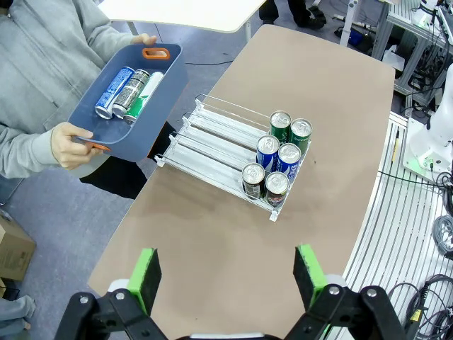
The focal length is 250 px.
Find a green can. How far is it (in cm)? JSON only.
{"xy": [280, 120], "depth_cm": 59.3}
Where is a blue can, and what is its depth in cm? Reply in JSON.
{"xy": [102, 108], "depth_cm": 52.8}
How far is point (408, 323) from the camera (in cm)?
54.4
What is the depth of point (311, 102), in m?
0.78
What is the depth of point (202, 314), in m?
0.56
